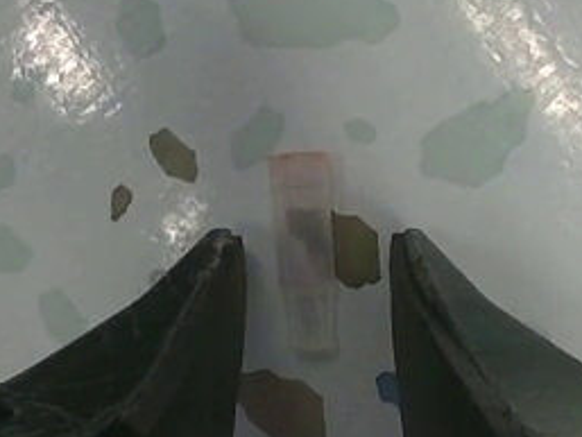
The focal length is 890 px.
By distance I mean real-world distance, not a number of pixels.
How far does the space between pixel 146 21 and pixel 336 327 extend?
0.061 m

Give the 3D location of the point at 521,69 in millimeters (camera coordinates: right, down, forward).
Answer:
(39, -25, 147)

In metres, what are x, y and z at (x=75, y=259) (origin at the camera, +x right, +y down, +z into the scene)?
(-0.037, 0.007, 0.157)

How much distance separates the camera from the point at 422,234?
0.472 feet

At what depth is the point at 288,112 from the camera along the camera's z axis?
15.1cm

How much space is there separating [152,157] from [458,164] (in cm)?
5.2

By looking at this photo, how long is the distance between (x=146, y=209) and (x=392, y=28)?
0.171 feet

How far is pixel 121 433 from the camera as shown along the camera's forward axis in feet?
0.232

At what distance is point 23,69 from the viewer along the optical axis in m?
0.152

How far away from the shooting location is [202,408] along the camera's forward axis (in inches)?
4.05

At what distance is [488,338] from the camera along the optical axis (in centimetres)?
9.7

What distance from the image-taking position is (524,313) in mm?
153

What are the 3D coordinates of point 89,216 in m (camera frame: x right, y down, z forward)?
(-0.035, -0.001, 0.155)

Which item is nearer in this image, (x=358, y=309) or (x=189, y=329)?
(x=189, y=329)

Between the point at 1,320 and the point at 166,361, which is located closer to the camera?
the point at 166,361

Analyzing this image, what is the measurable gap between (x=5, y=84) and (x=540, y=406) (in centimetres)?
11.0

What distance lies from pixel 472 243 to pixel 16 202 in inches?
3.10

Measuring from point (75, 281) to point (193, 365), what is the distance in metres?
0.067

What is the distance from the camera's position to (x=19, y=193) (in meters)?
0.156

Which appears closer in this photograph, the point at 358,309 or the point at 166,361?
the point at 166,361

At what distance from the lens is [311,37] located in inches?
5.84
